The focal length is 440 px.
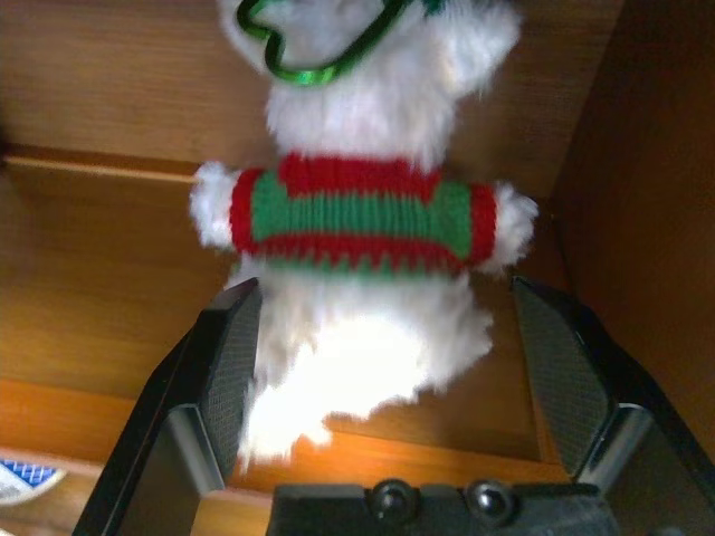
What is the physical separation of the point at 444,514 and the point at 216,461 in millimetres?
40

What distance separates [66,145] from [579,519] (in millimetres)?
315

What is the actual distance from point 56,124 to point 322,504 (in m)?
0.289

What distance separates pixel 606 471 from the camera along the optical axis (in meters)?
0.075

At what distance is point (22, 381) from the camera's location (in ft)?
0.514

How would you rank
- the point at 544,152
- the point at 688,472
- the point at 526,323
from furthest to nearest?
the point at 544,152 > the point at 526,323 > the point at 688,472

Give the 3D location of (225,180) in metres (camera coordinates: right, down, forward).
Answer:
(-0.046, -0.032, 0.161)

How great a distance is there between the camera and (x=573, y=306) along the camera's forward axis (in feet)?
0.305

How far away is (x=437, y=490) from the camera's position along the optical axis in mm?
67

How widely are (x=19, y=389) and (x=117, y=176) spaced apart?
144mm

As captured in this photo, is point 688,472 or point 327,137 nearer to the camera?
point 688,472

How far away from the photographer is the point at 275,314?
0.131 meters

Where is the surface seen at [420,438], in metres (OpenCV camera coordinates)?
(0.022, 0.054, 0.139)

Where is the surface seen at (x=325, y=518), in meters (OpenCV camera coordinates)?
(-0.004, 0.036, 0.062)

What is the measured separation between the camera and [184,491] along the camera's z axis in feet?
0.245

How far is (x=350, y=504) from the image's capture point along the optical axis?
6.4cm

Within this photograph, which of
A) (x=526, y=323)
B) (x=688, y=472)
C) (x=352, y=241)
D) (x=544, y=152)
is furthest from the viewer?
(x=544, y=152)

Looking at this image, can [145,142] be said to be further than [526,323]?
Yes

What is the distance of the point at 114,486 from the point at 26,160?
10.94 inches

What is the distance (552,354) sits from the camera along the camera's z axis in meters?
0.092

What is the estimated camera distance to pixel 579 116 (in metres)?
0.215

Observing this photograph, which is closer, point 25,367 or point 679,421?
point 679,421

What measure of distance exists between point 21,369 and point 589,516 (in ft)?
0.607
